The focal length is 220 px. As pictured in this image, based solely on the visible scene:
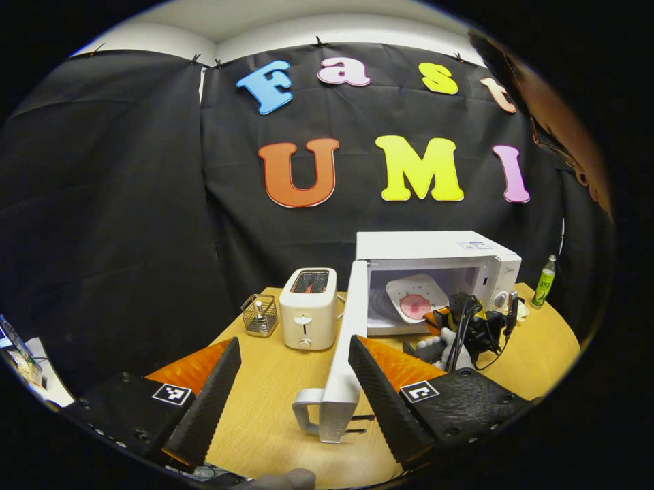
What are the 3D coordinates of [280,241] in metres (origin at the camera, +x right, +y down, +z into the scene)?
(-0.177, -0.013, 0.815)

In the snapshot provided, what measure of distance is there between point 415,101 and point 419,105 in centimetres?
2.5

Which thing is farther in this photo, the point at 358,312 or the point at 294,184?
the point at 294,184

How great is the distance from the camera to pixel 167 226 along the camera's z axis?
0.62 metres

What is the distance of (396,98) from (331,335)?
0.99 meters

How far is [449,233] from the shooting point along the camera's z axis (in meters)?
0.61

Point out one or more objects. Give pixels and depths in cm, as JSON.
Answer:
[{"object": "door", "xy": [342, 368], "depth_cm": 16.2}]

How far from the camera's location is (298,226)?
0.80 m

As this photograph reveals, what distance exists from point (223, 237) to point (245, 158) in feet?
1.23

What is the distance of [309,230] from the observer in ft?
2.64

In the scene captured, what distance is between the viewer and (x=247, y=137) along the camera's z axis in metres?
0.73

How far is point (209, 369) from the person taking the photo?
0.09m

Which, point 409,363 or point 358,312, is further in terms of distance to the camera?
point 358,312

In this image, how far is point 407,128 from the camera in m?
0.71

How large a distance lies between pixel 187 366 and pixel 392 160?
85.4 centimetres

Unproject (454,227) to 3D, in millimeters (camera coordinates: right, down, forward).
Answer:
(517, -79, 767)

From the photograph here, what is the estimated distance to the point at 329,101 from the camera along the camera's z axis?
69.8 centimetres

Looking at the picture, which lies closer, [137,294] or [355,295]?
[355,295]
